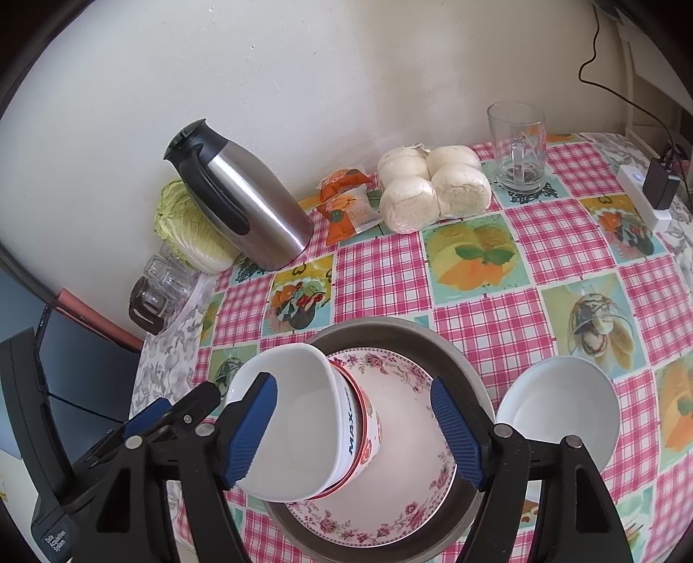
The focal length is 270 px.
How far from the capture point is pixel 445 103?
353 mm

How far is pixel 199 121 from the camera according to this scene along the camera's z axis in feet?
0.831

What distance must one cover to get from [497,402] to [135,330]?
5.609 feet

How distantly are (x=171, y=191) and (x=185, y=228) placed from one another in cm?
7.3

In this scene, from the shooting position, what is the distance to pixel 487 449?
0.210 ft

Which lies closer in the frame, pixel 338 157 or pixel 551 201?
pixel 551 201

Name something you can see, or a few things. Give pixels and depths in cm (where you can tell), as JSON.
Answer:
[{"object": "glass mug", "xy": [517, 147]}, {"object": "small white bowl", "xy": [558, 407], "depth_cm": 16.2}, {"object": "floral plate", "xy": [390, 368], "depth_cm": 22.7}, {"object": "grey metal bowl", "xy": [390, 329], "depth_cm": 23.0}, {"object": "white squarish bowl", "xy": [303, 424]}, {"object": "power strip", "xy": [641, 195]}]

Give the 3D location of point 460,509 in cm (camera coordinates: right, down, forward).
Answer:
(7.5, 14.0, 13.2)

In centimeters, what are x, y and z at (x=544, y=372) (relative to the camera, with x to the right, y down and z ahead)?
(15.4, 5.3, 16.7)

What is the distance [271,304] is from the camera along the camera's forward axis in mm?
401

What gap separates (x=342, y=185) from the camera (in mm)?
409

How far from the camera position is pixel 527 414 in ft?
0.570

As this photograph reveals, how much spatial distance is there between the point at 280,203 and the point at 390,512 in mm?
411

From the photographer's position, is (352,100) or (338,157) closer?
(352,100)

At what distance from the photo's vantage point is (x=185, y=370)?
0.435 metres

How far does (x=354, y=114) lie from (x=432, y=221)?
0.847 feet

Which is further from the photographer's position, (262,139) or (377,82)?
(262,139)

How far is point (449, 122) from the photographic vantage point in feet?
1.268
